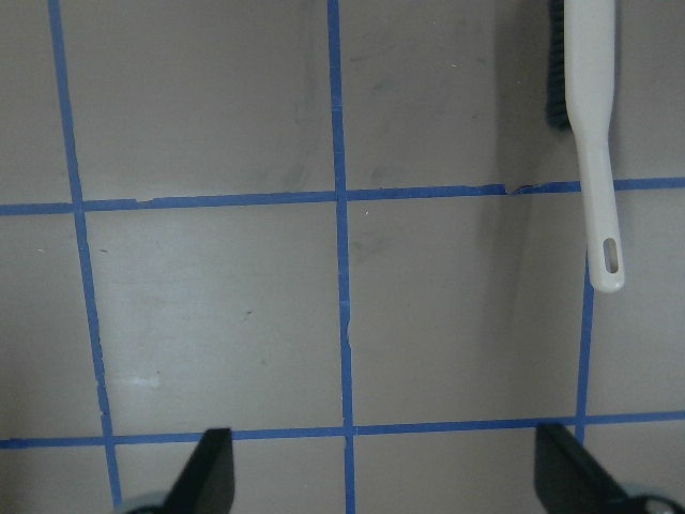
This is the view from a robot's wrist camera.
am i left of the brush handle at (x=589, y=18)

Yes.

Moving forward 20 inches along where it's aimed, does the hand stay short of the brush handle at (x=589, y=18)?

No.

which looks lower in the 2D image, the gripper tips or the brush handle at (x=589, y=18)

The gripper tips.

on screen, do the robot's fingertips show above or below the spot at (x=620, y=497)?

Above.

